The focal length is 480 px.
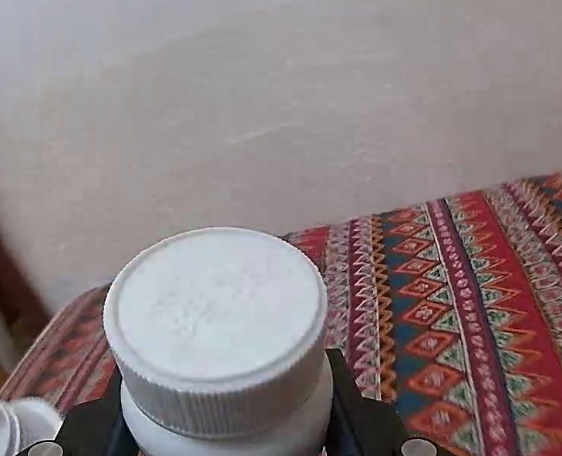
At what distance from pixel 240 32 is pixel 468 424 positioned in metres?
0.53

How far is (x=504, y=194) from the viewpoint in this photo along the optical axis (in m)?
0.57

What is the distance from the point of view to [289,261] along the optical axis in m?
0.09

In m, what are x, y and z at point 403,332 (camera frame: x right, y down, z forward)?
(0.114, 0.095, 0.422)

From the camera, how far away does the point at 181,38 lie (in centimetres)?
61.1

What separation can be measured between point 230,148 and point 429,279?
0.35 metres

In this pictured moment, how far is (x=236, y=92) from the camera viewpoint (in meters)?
0.64

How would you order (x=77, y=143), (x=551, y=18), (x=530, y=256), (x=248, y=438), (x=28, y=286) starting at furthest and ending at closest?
(x=28, y=286)
(x=77, y=143)
(x=551, y=18)
(x=530, y=256)
(x=248, y=438)

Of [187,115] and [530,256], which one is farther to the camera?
[187,115]

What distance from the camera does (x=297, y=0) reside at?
1.872ft

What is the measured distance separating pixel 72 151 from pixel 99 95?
11.3cm

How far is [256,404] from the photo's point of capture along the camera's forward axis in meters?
0.08

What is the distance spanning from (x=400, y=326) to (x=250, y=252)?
36.6 centimetres

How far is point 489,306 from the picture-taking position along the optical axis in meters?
0.41

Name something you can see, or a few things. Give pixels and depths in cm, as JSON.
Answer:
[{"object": "white pill bottle", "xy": [220, 383], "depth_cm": 7.4}, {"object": "bedspread", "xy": [536, 290], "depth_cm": 40.2}]

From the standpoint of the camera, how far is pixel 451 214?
57.2 centimetres

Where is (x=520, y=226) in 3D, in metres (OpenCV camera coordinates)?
(0.277, -0.003, 0.498)

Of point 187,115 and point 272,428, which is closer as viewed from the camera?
point 272,428
